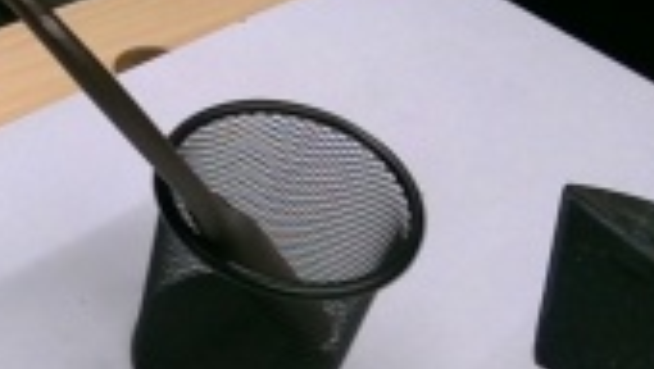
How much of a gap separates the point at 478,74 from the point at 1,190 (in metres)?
0.307

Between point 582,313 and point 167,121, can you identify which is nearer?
point 582,313

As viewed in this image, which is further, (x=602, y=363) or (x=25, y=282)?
(x=25, y=282)

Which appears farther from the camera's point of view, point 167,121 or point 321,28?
point 321,28

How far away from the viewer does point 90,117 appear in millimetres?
421

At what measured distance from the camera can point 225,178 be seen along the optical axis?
301 millimetres

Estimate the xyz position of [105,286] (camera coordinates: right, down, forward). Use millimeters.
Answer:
(-95, 44, 347)

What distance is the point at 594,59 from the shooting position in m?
0.594

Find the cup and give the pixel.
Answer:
(278, 290)

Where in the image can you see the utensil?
(90,74)

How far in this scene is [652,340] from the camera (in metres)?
0.093

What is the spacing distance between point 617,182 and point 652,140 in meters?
0.059

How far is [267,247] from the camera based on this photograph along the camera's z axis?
26.1 cm

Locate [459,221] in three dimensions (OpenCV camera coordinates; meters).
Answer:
(0.064, 0.019, 0.441)

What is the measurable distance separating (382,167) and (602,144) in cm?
26.3

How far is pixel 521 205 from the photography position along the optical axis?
0.462 metres

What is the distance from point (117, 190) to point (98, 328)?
0.082 meters

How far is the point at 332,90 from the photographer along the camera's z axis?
0.493 m

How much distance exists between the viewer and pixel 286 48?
0.513 m
